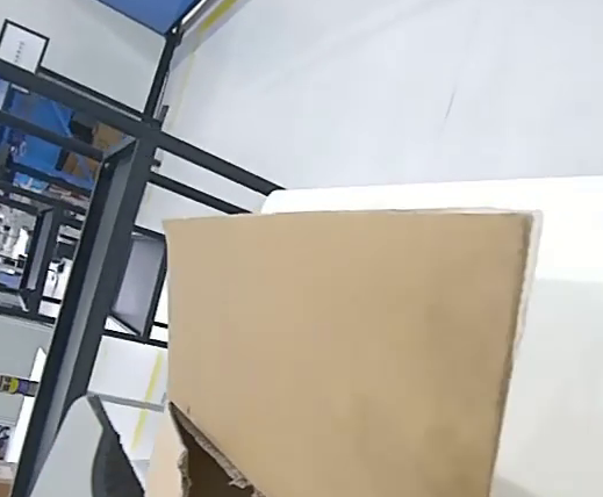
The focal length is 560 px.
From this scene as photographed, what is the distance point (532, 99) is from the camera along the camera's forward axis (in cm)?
126.3

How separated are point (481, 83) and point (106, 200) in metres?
0.924

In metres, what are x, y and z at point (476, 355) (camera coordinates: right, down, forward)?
(0.039, 0.026, 0.123)

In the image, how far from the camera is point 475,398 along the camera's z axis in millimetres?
122

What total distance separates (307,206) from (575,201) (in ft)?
1.242

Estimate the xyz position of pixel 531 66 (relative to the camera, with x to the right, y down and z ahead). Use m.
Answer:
(0.530, -0.419, 1.312)

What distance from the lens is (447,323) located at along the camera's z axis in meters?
0.133

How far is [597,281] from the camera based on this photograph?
297mm

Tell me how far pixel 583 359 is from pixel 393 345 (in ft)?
0.626

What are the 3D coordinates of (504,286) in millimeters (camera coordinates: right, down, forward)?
(43, 9, 117)

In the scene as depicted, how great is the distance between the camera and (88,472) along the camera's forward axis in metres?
0.094

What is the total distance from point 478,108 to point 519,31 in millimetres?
208

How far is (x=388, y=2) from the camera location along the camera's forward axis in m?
2.022

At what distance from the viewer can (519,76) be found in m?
1.333

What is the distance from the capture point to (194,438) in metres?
0.311

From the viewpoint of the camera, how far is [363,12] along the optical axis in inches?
84.70
